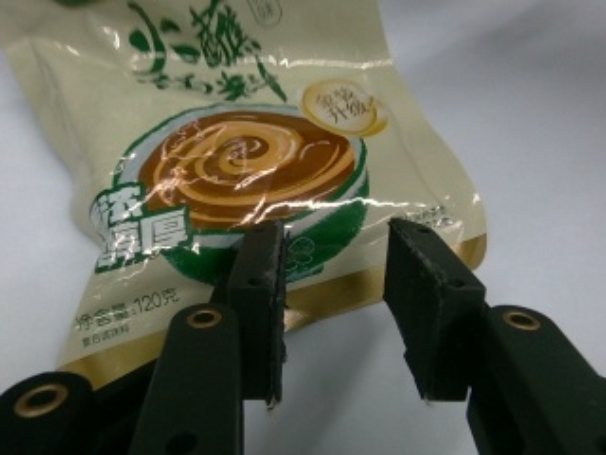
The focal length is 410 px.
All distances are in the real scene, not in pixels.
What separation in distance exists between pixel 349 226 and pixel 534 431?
2.24 inches

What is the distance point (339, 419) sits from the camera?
10.5 cm

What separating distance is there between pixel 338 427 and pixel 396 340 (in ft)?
0.09

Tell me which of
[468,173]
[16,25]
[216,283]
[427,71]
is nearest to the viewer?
[216,283]

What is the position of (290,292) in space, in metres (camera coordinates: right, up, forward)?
(-0.003, -0.015, 0.097)

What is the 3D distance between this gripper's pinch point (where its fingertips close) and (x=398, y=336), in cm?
2.9

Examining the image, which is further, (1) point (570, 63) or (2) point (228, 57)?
(1) point (570, 63)

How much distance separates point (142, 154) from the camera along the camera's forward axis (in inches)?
3.88

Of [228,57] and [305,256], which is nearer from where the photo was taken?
[305,256]

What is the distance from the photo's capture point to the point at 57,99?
114 mm

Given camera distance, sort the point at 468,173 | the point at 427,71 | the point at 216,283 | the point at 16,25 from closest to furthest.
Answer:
the point at 216,283, the point at 16,25, the point at 468,173, the point at 427,71

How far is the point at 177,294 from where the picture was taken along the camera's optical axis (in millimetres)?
90

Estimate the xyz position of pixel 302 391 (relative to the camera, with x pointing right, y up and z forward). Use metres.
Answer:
(0.000, -0.043, 0.108)

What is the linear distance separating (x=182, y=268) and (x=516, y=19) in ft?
0.69

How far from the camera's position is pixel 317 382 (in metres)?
0.11

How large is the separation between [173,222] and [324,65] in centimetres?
9.2

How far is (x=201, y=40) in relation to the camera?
125mm

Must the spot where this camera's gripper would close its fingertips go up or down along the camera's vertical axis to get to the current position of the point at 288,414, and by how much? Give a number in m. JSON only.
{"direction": "down", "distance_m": 0.040}

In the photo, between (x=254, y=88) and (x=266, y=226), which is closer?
(x=266, y=226)

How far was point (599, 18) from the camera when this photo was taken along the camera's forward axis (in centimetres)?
21.0

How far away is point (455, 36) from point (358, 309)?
15.2 centimetres

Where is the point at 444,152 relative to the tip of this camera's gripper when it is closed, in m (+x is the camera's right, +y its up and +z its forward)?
(0.040, 0.034, 0.031)

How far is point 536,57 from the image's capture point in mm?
189

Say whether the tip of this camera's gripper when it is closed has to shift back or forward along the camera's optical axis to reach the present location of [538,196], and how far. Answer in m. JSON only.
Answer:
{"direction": "forward", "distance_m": 0.033}

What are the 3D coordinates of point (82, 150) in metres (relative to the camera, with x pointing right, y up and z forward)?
(-0.054, 0.019, 0.100)

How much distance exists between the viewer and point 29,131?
0.15 metres
